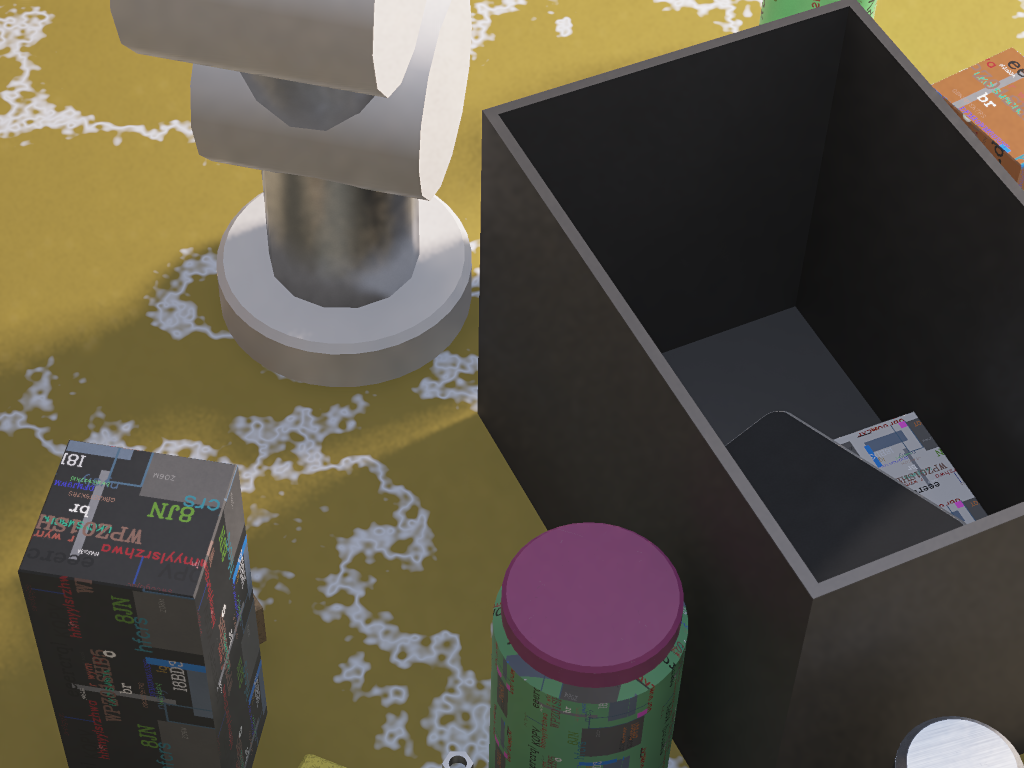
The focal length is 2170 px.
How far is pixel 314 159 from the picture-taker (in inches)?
42.24

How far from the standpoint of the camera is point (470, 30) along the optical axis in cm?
112.4

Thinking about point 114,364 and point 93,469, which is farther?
point 114,364

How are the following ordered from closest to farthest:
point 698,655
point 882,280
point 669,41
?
point 698,655 → point 882,280 → point 669,41

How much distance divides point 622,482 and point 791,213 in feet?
0.779

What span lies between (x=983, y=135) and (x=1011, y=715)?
418 mm

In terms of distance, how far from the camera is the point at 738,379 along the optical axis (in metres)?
1.188

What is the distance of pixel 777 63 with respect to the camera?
1.065 meters

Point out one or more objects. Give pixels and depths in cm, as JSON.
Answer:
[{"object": "jar", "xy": [586, 652], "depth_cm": 89.3}]

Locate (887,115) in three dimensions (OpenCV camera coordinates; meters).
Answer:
(0.183, -0.131, 1.058)

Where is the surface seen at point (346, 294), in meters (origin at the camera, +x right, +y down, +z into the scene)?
(-0.089, -0.048, 1.164)

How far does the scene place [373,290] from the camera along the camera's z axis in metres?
1.168

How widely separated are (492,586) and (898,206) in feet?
0.911

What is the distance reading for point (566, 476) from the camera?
106.4 centimetres

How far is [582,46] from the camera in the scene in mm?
1367

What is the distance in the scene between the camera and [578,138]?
1040mm

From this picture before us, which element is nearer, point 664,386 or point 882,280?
point 664,386
